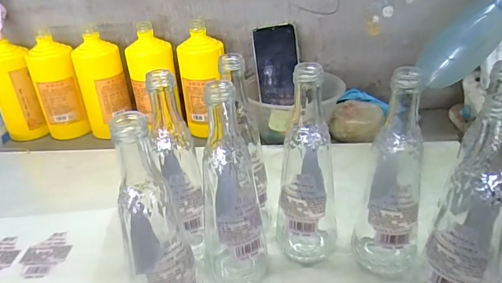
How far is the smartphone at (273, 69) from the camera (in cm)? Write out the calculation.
Opposite edges: (274, 25), (283, 105)
Physical size across the view ≈ 14.2 cm
Apparent size = √((283 − 274)² + (105 − 25)²) = 81 px
Focal length ≈ 400 px
Distance from the camera = focal length × physical size / apparent size = 400 × 14.2 / 81 = 70.1 cm
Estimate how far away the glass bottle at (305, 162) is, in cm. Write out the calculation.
Opposite edges: (307, 62), (305, 264)
Physical size across the view ≈ 20.9 cm
Apparent size = √((307 − 305)² + (264 − 62)²) = 202 px
Distance from the camera = focal length × physical size / apparent size = 400 × 20.9 / 202 = 41.4 cm
